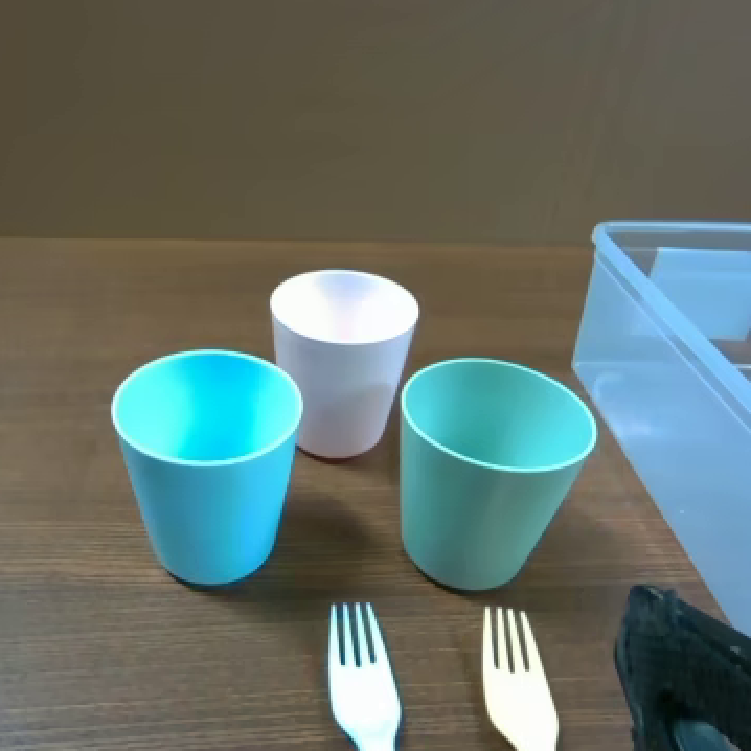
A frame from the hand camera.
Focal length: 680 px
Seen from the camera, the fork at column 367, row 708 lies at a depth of 25 cm.
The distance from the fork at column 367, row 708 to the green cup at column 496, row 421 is 14 cm.
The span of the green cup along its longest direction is 10 cm.
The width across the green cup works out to 7 cm.
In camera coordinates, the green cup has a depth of 32 cm.
